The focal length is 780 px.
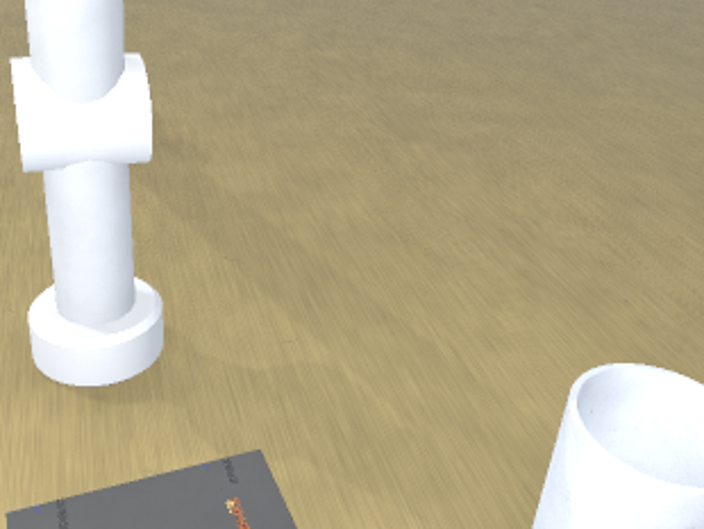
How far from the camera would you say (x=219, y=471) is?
1.075ft

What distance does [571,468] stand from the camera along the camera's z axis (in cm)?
30.5

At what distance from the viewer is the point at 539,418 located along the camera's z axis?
0.468 metres

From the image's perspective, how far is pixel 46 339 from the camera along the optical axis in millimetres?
438

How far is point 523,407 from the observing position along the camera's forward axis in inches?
18.69

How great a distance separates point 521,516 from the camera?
1.328 ft

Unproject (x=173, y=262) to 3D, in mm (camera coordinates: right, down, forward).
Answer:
(-131, -2, 576)

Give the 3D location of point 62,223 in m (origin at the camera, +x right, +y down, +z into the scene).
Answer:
(-0.154, -0.022, 0.414)

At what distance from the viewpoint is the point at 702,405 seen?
12.85 inches

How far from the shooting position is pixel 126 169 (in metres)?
0.419

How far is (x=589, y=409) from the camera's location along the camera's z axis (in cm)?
33.8

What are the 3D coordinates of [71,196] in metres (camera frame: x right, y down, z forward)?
(-0.146, -0.036, 0.403)
